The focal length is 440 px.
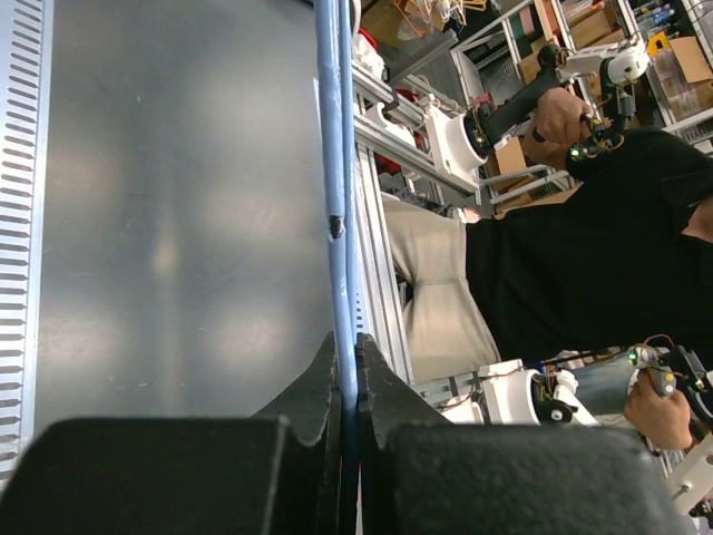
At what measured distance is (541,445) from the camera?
32mm

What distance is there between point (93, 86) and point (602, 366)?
85.0 centimetres

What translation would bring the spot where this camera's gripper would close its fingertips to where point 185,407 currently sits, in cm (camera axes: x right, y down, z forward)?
(-14.7, 9.8, 22.2)

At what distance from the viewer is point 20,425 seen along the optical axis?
0.936ft

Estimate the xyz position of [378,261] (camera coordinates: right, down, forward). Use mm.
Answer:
(30, -15, 655)

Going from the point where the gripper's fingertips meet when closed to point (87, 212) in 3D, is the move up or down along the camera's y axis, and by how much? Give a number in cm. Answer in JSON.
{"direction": "up", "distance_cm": 6.8}

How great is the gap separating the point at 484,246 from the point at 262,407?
3.219 ft

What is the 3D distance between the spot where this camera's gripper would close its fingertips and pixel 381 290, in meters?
0.49

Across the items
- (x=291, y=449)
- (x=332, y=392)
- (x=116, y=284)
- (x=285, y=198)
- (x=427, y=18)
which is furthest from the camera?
(x=427, y=18)

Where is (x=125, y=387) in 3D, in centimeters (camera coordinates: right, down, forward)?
(-18.4, 9.2, 34.0)

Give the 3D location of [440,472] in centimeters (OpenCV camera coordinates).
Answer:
(0.6, 1.4, 3.1)

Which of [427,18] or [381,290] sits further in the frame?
[427,18]

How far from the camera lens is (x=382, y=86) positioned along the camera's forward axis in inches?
30.76

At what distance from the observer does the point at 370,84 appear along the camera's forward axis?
2.476 ft

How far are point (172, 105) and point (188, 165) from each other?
0.07 meters

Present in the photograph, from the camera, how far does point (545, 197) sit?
11.793 feet

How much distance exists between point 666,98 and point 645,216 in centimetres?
296.2

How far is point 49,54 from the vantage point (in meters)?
0.37

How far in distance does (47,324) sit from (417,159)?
64.6 centimetres

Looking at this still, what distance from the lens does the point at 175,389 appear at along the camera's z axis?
369mm

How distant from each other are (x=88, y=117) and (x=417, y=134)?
64.3cm

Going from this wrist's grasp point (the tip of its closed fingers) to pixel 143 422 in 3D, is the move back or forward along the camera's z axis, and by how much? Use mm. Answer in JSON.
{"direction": "back", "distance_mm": 116}

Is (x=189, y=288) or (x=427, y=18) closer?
(x=189, y=288)

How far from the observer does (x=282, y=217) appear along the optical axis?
1.728 feet

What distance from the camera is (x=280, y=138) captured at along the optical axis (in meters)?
0.56

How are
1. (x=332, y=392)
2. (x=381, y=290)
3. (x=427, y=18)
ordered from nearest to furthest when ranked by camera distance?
(x=332, y=392) → (x=381, y=290) → (x=427, y=18)

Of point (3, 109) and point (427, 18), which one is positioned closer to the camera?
point (3, 109)
